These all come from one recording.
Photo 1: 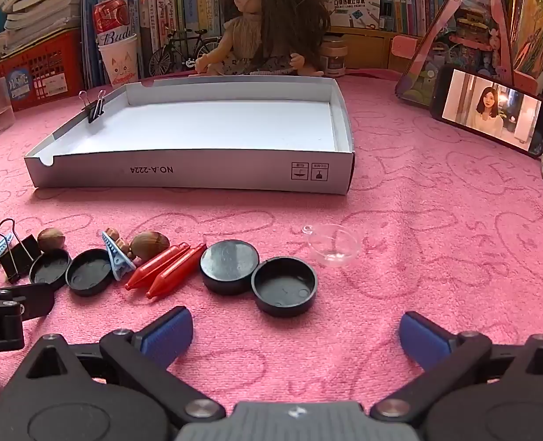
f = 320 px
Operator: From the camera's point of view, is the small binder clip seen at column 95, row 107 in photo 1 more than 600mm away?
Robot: No
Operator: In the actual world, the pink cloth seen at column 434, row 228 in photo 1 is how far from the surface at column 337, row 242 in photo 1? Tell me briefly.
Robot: Around 74mm.
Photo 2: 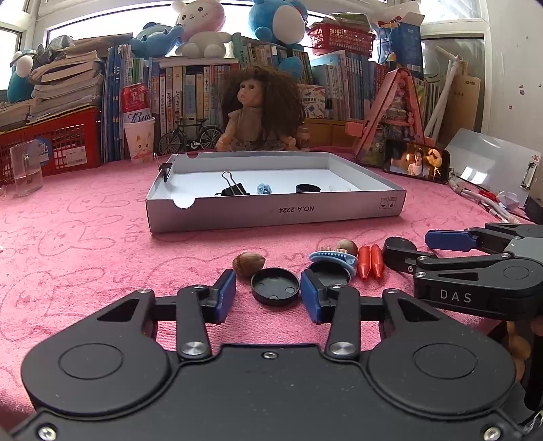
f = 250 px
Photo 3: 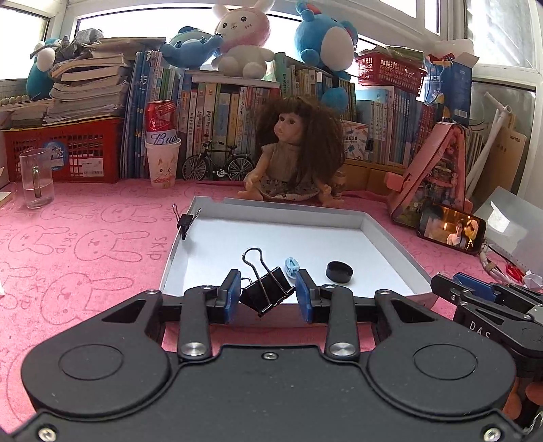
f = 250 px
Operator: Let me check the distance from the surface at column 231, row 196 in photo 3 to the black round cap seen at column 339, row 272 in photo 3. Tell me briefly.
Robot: About 290mm.
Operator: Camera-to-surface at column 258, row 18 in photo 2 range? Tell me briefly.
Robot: Around 560mm.
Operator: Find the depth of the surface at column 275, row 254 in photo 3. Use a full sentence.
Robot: The surface at column 275, row 254 in photo 3 sits about 330mm away.
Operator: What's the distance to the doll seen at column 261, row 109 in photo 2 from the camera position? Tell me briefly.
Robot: Approximately 534mm.
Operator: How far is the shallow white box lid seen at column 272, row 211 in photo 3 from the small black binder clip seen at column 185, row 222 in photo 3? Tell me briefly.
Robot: roughly 155mm
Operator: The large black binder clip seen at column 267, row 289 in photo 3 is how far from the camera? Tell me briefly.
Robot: Somewhere near 151mm.
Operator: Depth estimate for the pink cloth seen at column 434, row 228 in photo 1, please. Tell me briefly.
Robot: Looks like 210mm.
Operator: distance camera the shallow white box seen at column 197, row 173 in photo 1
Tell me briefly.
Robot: I'd say 240mm.
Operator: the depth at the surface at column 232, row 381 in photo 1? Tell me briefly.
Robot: It's roughly 133mm from the lens.
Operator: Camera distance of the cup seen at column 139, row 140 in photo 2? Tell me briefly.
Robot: Close to 487mm.
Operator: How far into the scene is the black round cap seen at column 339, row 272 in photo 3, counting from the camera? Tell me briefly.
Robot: It's 293mm away.
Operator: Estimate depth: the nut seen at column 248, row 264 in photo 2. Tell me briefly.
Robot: That's 176mm.
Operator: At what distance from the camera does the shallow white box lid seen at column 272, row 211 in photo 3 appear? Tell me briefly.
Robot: Looks like 410mm.
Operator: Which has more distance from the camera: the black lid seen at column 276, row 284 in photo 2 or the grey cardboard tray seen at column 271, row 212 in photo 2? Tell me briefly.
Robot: The grey cardboard tray is further away.
